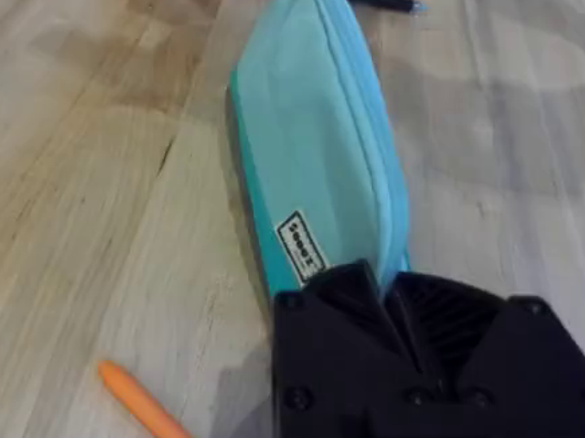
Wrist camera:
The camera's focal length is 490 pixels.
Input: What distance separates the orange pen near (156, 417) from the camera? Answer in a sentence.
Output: The distance from the camera to the orange pen near (156, 417) is 208 mm.
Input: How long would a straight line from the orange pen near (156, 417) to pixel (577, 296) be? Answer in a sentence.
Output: Measured in 3D, the distance from the orange pen near (156, 417) to pixel (577, 296) is 264 mm.
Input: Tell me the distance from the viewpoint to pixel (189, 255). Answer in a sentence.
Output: Pixel (189, 255) has a depth from the camera of 265 mm.
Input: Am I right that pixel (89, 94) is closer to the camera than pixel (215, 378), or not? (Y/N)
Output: N.
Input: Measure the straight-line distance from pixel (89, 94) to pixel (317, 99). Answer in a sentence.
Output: Pixel (89, 94) and pixel (317, 99) sit about 172 mm from each other.
